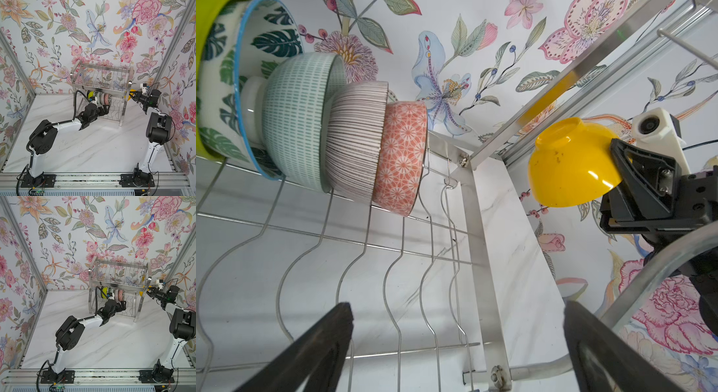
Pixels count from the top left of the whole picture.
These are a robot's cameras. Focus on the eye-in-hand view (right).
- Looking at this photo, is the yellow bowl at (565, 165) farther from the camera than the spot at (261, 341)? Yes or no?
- yes
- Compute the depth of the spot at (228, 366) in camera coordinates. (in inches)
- Somewhere near 6.1 inches.
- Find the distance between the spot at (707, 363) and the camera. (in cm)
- It's 37.2 centimeters away.
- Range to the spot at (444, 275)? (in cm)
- Looks like 30.2 centimeters.
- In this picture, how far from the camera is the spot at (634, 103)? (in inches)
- Somewhere near 18.4 inches.
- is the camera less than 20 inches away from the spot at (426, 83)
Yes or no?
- yes
